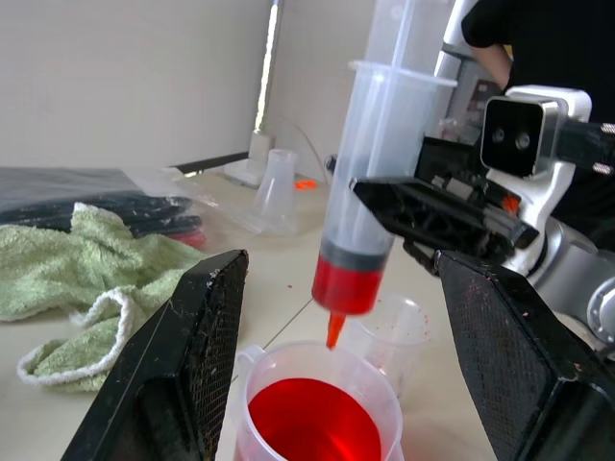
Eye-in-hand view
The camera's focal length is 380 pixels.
Prompt: Need the closer of the syringe located at <357, 226> and point <58, 232> to the camera.
Response: the syringe located at <357, 226>

Prompt: If I'm looking through this camera, how far away is point <595, 153>?
Response: 6.7 inches

Prompt: For this image, determine the depth of point <571, 151>.
Response: 7.1 inches

Prompt: How far into the scene is point <186, 198>, counting from the camera?
Response: 20.1 inches

Prompt: If you measured straight from point <421, 85> to the syringe located at <357, 226> with a ruler, what would you get?
Response: 2.8 inches

